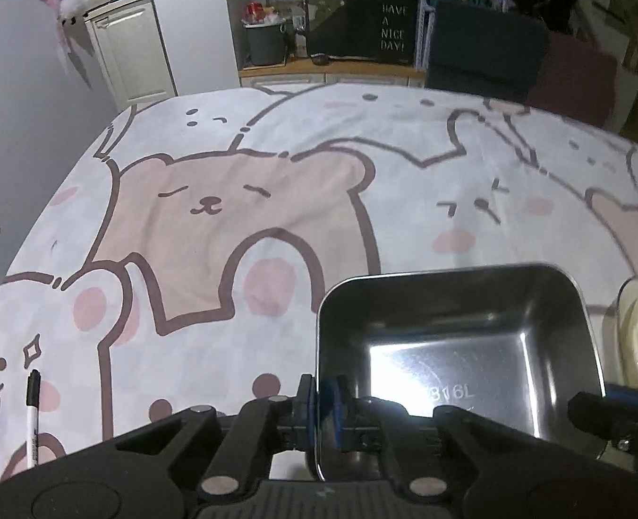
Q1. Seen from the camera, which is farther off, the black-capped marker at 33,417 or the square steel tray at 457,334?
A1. black-capped marker

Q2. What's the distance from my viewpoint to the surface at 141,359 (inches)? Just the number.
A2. 9.9

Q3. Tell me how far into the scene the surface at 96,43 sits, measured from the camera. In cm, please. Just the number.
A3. 161.2

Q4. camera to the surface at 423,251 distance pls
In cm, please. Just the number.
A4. 30.7

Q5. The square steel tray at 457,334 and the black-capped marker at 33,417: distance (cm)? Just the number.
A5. 33.8

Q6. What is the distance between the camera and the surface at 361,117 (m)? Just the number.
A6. 0.460

